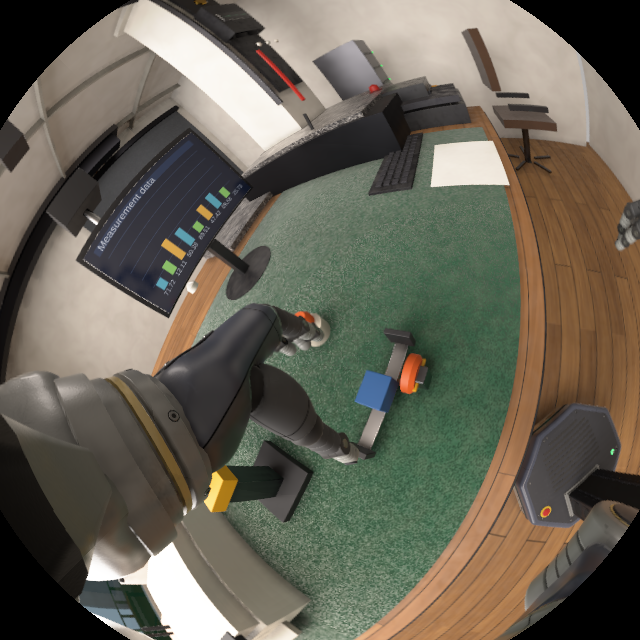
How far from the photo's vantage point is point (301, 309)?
26.90 inches

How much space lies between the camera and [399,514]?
0.286 metres

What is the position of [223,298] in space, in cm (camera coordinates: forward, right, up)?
(106.3, -49.0, 10.9)

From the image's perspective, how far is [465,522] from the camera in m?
0.216

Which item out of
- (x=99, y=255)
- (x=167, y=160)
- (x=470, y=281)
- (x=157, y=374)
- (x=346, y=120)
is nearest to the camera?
(x=157, y=374)

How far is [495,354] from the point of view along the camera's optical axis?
0.328 m

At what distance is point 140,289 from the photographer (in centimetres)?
65.1

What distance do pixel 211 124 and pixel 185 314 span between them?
3.790m

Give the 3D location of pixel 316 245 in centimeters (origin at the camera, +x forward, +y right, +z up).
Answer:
(79.9, -1.3, 27.6)

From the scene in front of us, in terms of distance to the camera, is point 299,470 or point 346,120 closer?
point 299,470

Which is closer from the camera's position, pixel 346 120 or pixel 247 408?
pixel 247 408

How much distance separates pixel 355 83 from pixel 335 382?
2236mm

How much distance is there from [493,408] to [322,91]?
340.1 centimetres

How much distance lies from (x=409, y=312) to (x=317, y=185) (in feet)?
3.189

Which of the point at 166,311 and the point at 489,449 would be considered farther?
the point at 166,311

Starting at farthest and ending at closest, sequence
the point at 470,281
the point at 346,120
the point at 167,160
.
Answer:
1. the point at 346,120
2. the point at 167,160
3. the point at 470,281

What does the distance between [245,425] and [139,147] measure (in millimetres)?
4305

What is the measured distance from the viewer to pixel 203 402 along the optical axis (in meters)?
0.066

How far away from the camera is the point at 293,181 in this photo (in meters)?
1.237

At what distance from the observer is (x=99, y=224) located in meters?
0.476

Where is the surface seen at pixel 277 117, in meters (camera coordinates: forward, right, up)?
(1.111, -0.302, 1.437)

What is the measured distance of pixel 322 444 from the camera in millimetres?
119

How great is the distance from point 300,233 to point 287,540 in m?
1.066
